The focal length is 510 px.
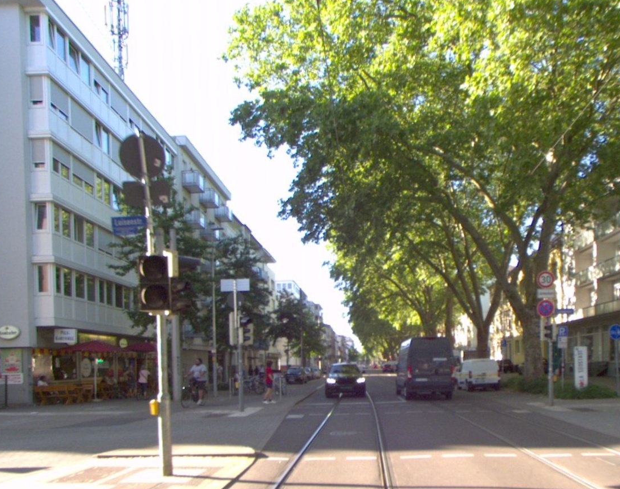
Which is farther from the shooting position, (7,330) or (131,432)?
(7,330)

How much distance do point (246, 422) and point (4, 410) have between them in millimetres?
11726

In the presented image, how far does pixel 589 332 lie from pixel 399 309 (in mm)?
25281

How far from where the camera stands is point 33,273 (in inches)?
926

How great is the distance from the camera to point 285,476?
7348 millimetres

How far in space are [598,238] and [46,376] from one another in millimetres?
38493

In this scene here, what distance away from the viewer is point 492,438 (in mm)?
10106

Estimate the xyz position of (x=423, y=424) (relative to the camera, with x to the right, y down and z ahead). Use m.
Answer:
(3.02, 4.69, 12.66)

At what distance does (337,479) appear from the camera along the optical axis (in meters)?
6.98

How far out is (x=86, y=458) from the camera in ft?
30.9

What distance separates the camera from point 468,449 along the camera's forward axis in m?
8.93

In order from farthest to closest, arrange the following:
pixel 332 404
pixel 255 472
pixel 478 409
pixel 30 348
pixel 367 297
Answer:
pixel 367 297
pixel 30 348
pixel 332 404
pixel 478 409
pixel 255 472

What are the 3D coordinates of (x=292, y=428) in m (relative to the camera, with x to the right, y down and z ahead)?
(-0.44, 4.91, 13.23)

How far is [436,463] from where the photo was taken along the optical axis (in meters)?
7.75

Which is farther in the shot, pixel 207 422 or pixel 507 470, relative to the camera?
pixel 207 422

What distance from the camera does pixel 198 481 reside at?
7110mm

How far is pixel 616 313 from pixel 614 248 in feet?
25.3

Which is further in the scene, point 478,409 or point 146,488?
point 478,409

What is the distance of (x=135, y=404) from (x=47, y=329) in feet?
16.4

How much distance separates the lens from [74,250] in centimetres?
2555

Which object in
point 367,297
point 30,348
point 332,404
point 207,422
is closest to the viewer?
point 207,422

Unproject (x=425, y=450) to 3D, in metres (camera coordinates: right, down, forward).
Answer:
(2.22, 3.84, 9.00)

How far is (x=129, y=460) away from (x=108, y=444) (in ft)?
10.5
